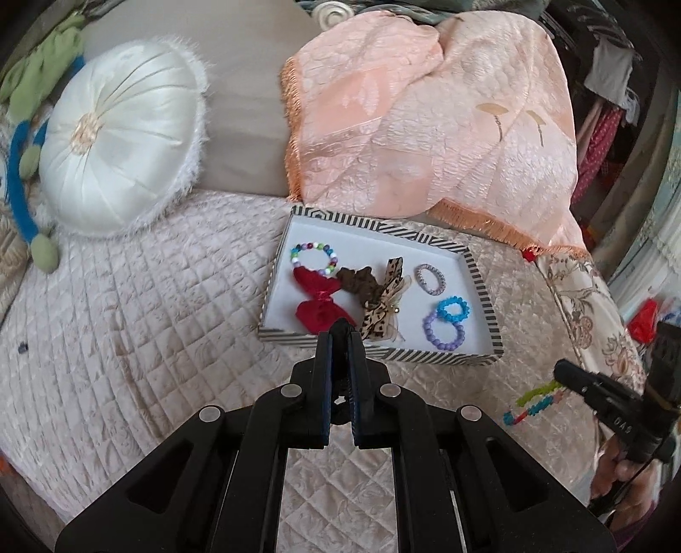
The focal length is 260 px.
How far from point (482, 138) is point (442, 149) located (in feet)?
0.313

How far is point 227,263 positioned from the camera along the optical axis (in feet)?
1.175

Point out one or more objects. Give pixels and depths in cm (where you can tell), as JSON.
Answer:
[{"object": "multicolour bead bracelet", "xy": [314, 257]}, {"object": "striped-rim tray", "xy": [478, 281], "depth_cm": 40.8}, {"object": "white round cushion", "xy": [124, 136]}, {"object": "red bow", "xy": [319, 302], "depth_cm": 31.1}, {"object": "rainbow bracelet", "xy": [532, 402]}, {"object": "lilac ring bracelet", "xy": [430, 279]}]

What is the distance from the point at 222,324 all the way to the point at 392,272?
0.787 feet

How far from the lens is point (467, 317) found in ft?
1.230

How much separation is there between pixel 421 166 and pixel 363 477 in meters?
0.483

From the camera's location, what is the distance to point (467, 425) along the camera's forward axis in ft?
0.197

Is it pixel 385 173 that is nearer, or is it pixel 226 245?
pixel 226 245

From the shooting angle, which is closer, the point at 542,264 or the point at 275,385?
the point at 275,385

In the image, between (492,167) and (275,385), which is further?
(492,167)

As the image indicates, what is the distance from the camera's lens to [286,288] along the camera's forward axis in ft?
1.133

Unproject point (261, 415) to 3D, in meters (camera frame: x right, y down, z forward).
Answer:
(-0.022, 0.040, 0.068)

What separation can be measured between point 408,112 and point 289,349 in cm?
44.0

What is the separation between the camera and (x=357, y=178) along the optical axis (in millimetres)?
470

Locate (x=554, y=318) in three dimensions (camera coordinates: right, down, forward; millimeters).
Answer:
(518, 95, 460)

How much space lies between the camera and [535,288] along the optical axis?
50.7cm

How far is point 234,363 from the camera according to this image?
0.266m

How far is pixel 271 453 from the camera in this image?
54mm
